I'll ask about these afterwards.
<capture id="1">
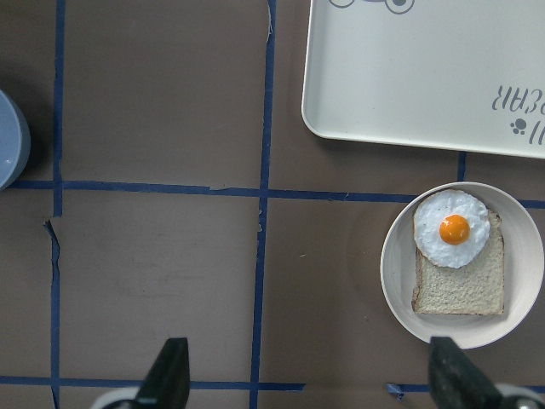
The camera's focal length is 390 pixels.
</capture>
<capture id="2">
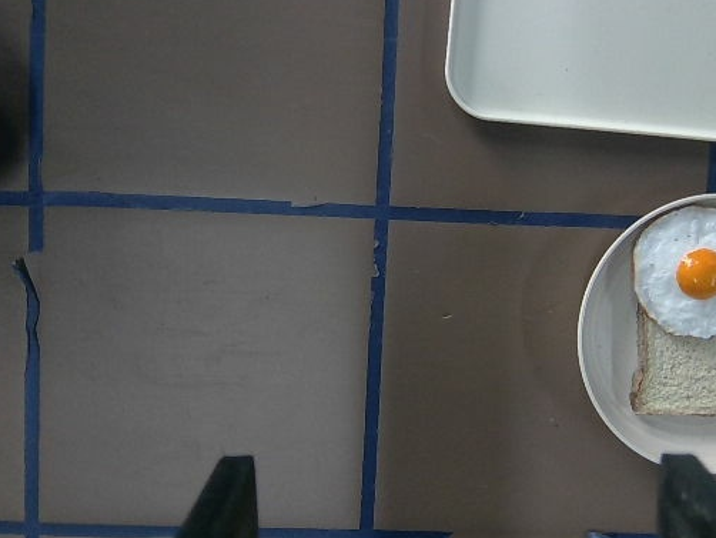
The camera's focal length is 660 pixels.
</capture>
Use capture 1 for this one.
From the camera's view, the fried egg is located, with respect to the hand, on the right.
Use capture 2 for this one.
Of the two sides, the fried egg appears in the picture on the right.
